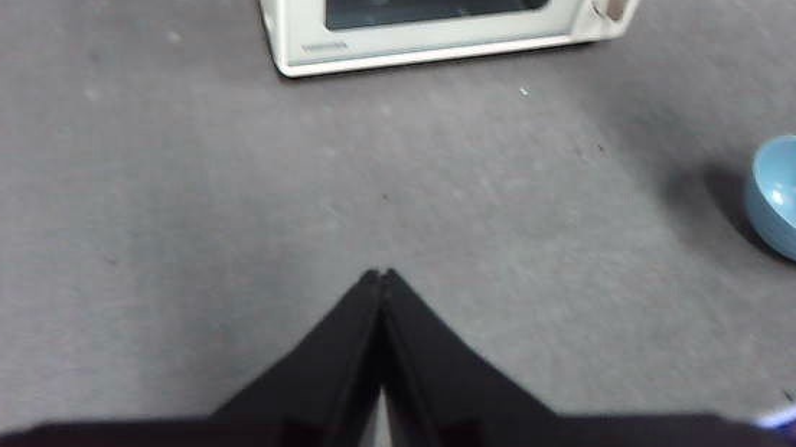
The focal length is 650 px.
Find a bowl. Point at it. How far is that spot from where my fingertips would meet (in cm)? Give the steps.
Where the fingertips would meet: at (385, 316), depth ≈ 12.3 cm
Bowl: at (793, 196), depth ≈ 57.3 cm
Forward = object depth - fingertip depth = 57.3 - 12.3 = 45.0 cm
Right of the fingertips ≈ 35.9 cm
Down from the fingertips ≈ 0.3 cm
Straight-line distance = √(forward² + right² + down²) = √(45.0² + 35.9² + 0.3²) = 57.6 cm
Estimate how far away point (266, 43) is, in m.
0.668
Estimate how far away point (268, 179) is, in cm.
55.4
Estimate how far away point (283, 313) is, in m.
0.477
